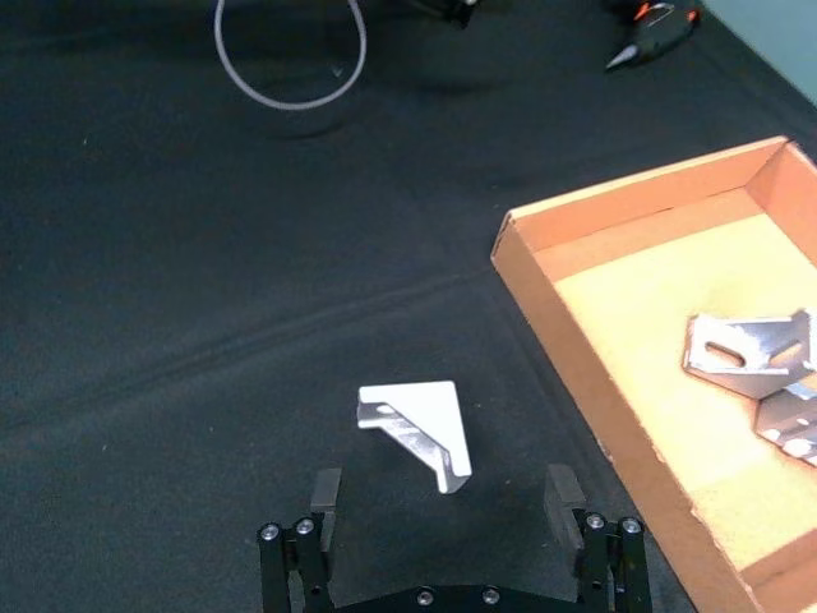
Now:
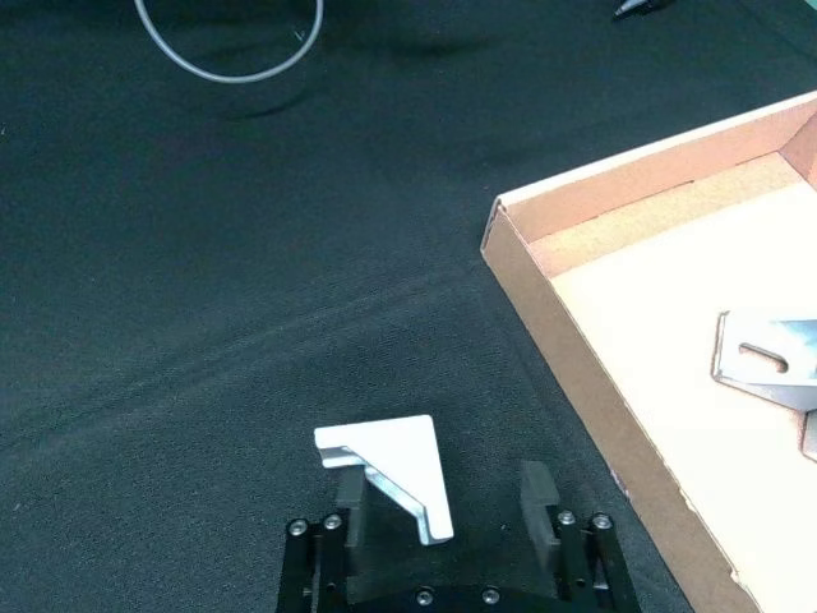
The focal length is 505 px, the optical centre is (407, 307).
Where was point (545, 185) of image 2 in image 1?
[548, 204]
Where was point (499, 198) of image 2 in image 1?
[510, 212]
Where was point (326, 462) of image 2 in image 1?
[361, 423]
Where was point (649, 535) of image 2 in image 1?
[628, 493]
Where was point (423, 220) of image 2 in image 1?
[442, 230]
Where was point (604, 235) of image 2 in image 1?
[595, 250]
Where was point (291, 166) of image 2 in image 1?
[331, 181]
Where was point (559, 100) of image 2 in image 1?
[559, 136]
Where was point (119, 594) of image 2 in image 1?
[189, 522]
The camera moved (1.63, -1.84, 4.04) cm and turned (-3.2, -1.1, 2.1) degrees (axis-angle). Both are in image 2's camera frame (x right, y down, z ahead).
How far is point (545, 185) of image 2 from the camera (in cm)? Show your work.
Match in image 1: (548, 204)
Lens distortion: small
Without the rotation = (548, 204) rotated by (3.2, 1.1, -2.1) degrees = (556, 168)
Parallax in y = 168 - 185 = -17 px
Pixels from centre = 168 - 307 = -139 px
Depth = (focal length * move down - pixels from centre * move ahead) / parallax = (505 * (-1.84) - (-139) * 4.04) / (-17) = (-929.2 - (-561.56)) / (-17) = -367.64 / (-17) = 21.6 cm
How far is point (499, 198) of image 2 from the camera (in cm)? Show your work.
Match in image 1: (510, 212)
Lens distortion: small
Without the rotation = (510, 212) rotated by (3.2, 1.1, -2.1) degrees = (517, 178)
Parallax in y = 178 - 198 = -20 px
Pixels from centre = 178 - 307 = -129 px
Depth = (focal length * move down - pixels from centre * move ahead) / parallax = (505 * (-1.84) - (-129) * 4.04) / (-20) = (-929.2 - (-521.16)) / (-20) = -408.04 / (-20) = 20.4 cm
